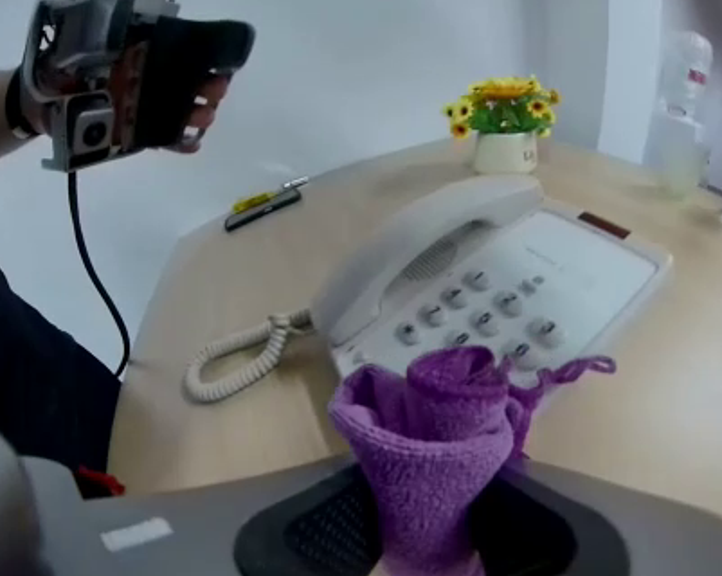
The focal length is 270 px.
distance camera to the point at (389, 105):
0.716 m
nearest pick (the purple cloth at (433, 434), the desk phone at (490, 292)):
the purple cloth
the desk phone at (490, 292) ↔ the purple cloth at (433, 434) distance:
0.104 m
the point at (460, 236) observed depth:
0.191 m
lens-to-point at (641, 128) distance:
0.733 m
distance from camera to the point at (452, 476):
0.061 m
more distant: the point at (373, 101) or the point at (407, 269):
the point at (373, 101)
